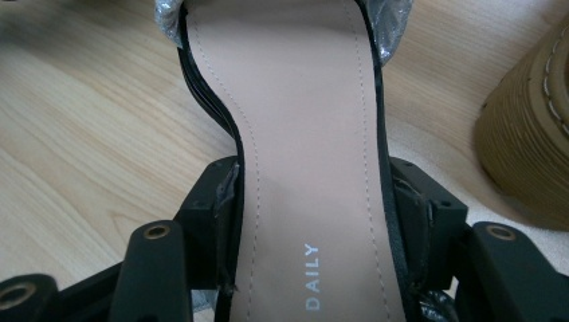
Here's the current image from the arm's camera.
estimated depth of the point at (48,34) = 220 millimeters
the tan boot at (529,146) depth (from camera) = 118 millimeters
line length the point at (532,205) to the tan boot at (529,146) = 33 millimeters
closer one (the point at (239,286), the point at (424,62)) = the point at (239,286)
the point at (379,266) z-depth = 69 millimeters
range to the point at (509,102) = 127 millimeters
